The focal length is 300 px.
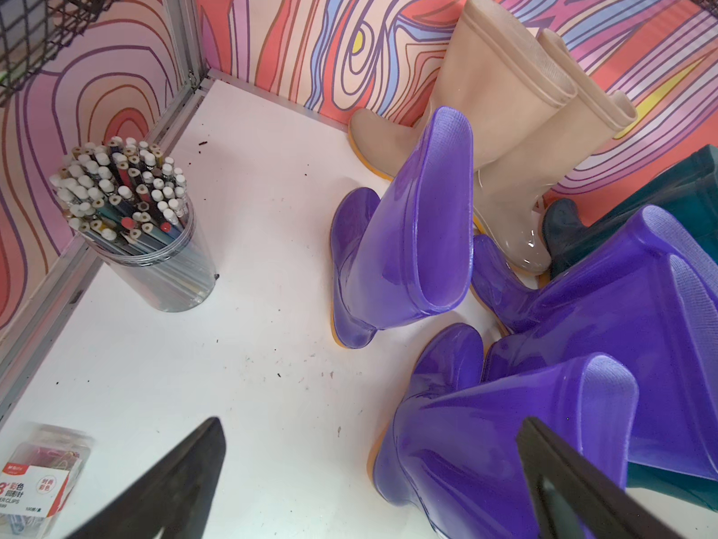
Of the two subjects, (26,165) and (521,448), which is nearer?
(521,448)

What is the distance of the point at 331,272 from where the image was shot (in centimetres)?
45.7

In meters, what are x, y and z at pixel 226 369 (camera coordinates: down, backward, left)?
(0.113, -0.371, 0.159)

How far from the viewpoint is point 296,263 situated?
0.45 metres

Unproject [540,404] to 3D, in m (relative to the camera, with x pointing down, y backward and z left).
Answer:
(0.087, -0.204, -0.125)

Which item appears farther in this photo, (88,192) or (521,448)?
(88,192)

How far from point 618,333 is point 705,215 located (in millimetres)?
214

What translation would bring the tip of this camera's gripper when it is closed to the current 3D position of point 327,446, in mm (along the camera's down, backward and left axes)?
(152, -275, 42)

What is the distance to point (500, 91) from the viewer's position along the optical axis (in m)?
0.35

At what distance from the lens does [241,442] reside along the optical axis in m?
0.35

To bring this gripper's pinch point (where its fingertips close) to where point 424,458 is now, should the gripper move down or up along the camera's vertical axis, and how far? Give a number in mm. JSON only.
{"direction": "down", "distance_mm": 106}

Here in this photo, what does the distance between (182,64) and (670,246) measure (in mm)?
723

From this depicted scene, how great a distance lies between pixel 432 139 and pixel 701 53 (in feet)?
1.64

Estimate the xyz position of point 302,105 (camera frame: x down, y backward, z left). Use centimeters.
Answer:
(-29.8, -58.4, 10.9)

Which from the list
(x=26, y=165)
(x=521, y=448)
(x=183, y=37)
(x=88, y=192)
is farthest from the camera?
(x=183, y=37)

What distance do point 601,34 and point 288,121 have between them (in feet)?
1.62

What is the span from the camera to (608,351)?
0.28m

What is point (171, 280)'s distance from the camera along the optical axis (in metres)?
0.31

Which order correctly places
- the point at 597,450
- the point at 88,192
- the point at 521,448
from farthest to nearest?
1. the point at 88,192
2. the point at 597,450
3. the point at 521,448

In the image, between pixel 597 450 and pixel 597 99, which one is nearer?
pixel 597 450

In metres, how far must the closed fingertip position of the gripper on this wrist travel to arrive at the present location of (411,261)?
0.11

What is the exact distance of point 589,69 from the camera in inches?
17.67

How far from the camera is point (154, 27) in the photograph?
445 mm

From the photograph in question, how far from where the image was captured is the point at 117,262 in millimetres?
253

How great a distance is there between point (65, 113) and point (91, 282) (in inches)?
7.12

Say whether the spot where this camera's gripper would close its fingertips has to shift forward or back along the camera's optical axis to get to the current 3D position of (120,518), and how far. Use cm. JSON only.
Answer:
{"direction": "back", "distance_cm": 3.4}

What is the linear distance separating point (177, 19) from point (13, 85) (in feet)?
0.89
